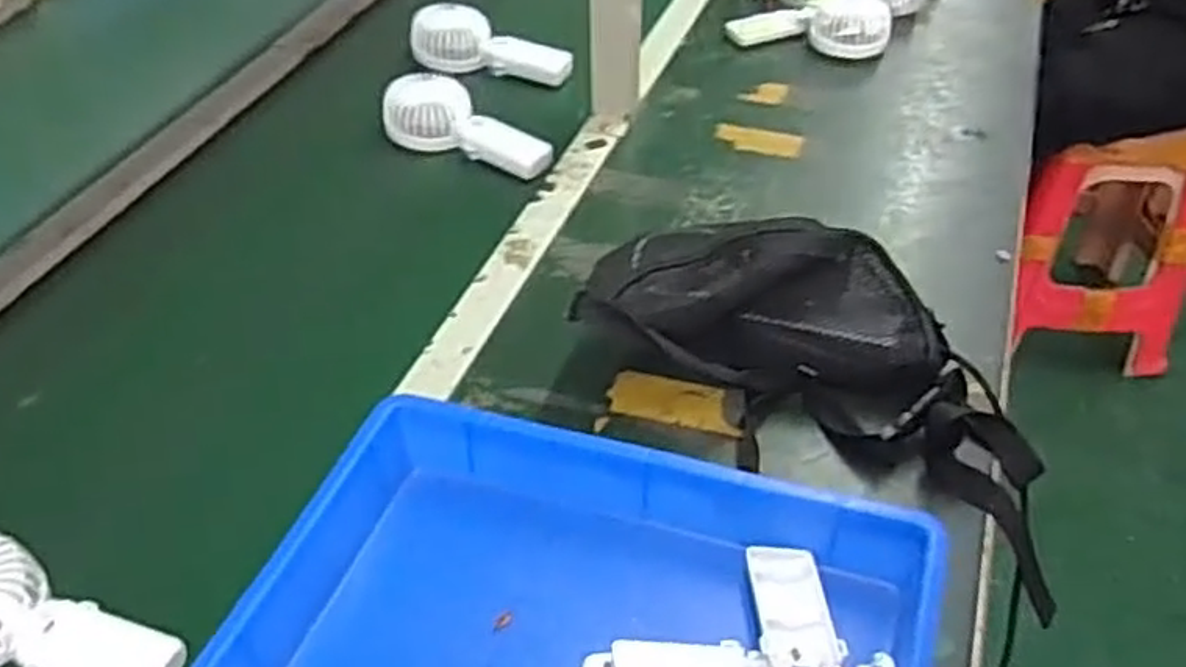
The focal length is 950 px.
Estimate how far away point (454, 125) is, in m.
0.931
